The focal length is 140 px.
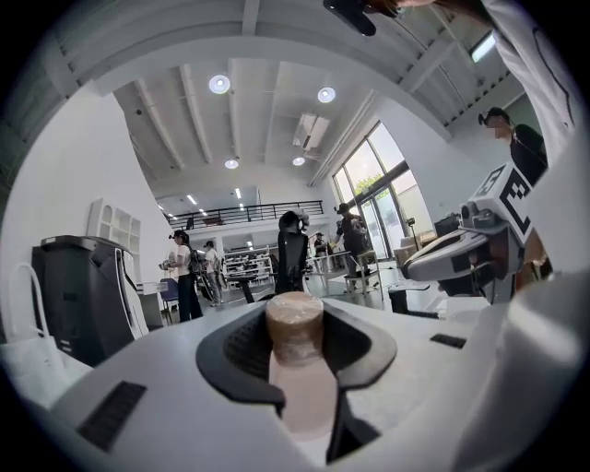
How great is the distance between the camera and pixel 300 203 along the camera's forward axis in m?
6.984

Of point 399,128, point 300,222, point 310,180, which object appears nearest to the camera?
point 300,222

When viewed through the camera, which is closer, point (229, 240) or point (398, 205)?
point (398, 205)

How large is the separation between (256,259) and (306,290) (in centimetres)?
551.8

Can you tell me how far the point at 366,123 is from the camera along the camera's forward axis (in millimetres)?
3726

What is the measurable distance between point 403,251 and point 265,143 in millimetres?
6594

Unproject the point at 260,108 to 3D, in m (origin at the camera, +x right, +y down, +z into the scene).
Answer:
(-1.147, -4.612, 3.975)

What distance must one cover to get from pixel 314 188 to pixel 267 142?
134.55 inches

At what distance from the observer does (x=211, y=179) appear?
5.821m

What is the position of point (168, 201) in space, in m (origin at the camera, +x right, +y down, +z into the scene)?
(-5.801, -1.571, 5.185)

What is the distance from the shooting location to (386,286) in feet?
6.970

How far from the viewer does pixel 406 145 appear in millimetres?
2751

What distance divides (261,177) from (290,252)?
652.0 cm

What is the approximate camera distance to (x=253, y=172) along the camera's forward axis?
645.6 cm

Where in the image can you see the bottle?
[303, 397]

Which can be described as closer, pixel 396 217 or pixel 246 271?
pixel 396 217

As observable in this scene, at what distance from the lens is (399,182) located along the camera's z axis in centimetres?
360.4

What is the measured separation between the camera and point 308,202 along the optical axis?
7095 millimetres

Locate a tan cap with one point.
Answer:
(295, 325)
